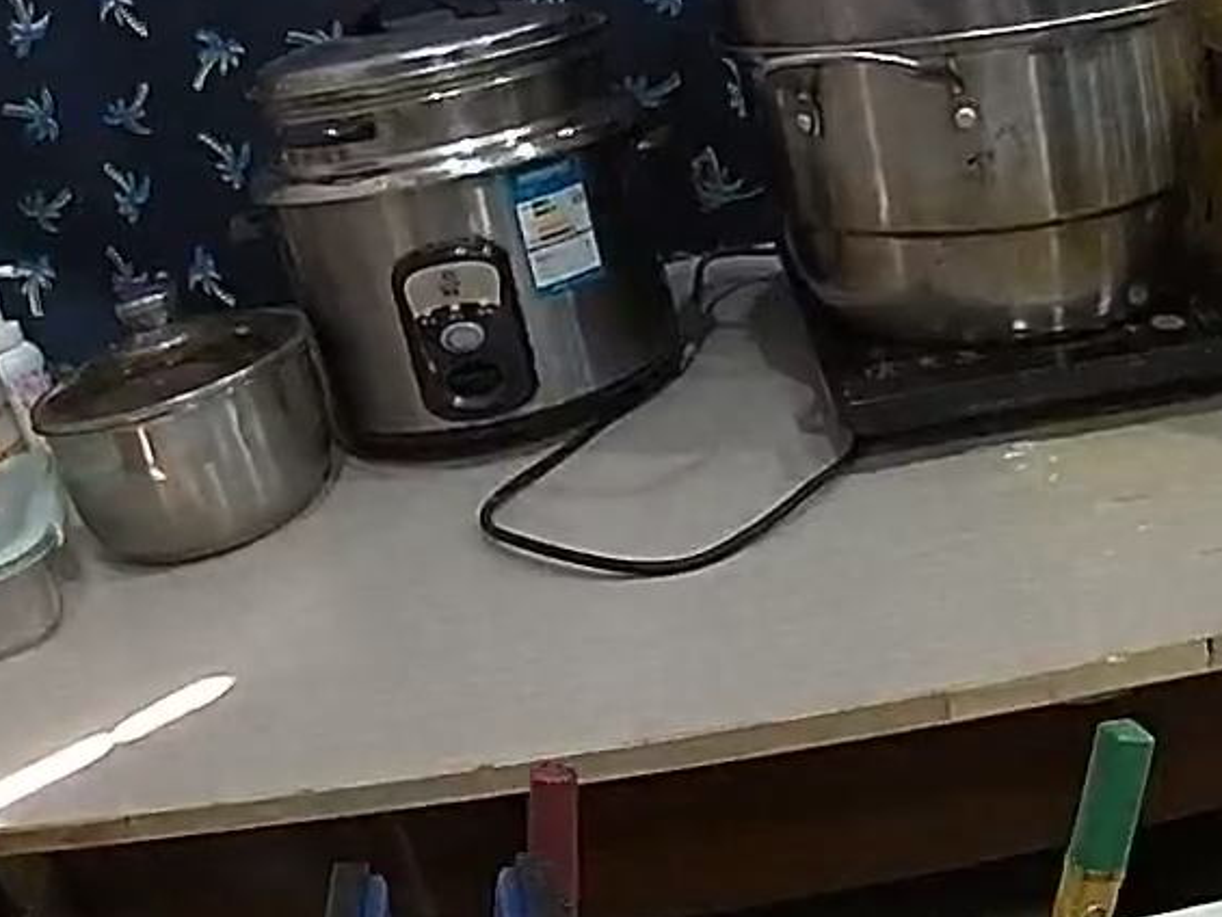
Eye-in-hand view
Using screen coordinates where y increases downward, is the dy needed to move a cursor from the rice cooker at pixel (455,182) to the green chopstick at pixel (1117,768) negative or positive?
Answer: positive
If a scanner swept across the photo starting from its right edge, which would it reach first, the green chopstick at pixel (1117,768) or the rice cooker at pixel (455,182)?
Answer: the green chopstick
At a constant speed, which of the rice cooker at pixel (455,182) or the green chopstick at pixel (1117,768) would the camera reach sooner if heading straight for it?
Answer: the green chopstick
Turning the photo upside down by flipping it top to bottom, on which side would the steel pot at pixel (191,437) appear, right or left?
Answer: left
